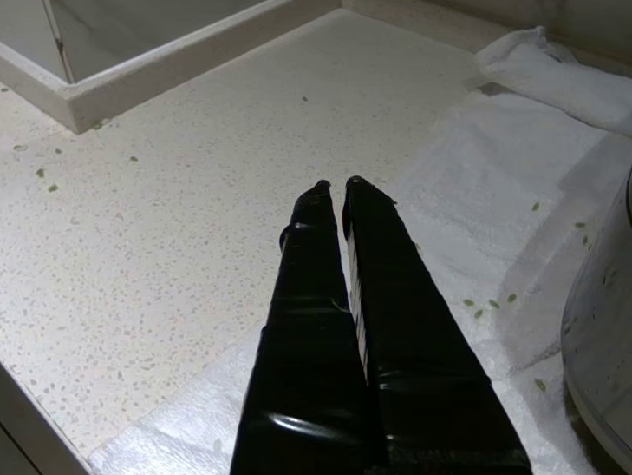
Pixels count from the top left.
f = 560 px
Guess how far point (458, 241) is from the lens. A rough figure will do.

It's 446 millimetres away.

How far into the scene is point (0, 260), counting from the camera? A rough figure will do.

Estimated at 432 millimetres.

Tell me the distance between point (340, 76) and point (465, 79). A rough figure will do.

141 millimetres or so.

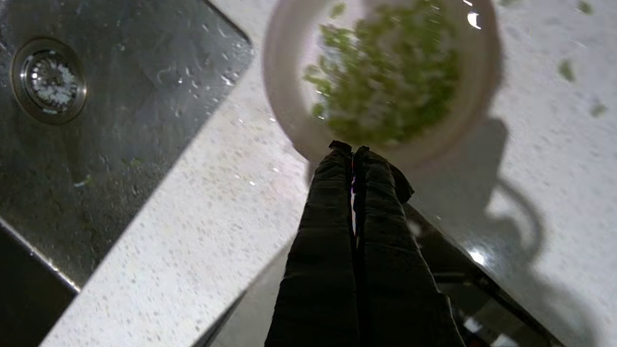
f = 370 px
Guess how far point (606, 300) is from the lens. A rough figure will do.

It's 230 millimetres away.

How far into the scene is point (146, 297), counting from the camera? A rough figure will do.

Estimated at 287 millimetres.

Tell me the distance between the bowl @ (381, 65) and point (144, 76). A rough figure will do.

378 millimetres or so.

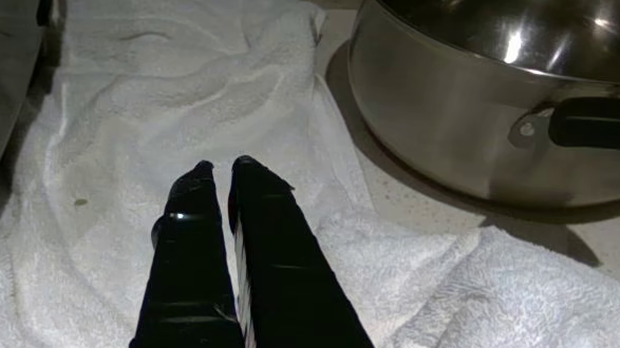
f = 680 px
Guess how far point (274, 27) is from the lens. A rough figure will do.

It's 568 millimetres away.

How far into the scene is point (335, 33), counting from the camera? A rough figure will do.

Estimated at 620 millimetres.

Tell me the distance between point (274, 27) and point (138, 186). A rough figure will do.

196 millimetres or so.

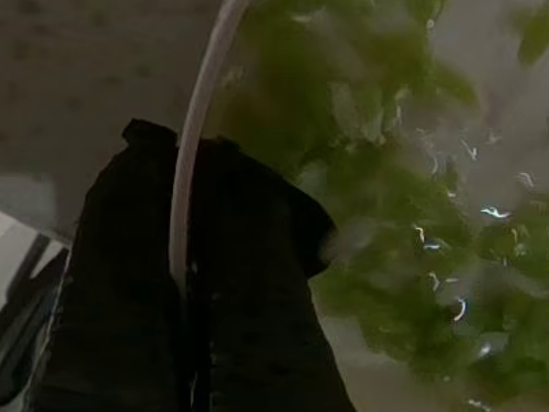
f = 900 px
Guess how far point (66, 15) is from the lens. A rough figure will do.

It's 131 millimetres away.

How far into the scene is point (512, 139), counting from the camera? A rough figure will do.

Estimated at 159 millimetres.

Tell me the distance between point (476, 0) and point (512, 139). A rough figure will do.

25 millimetres or so.

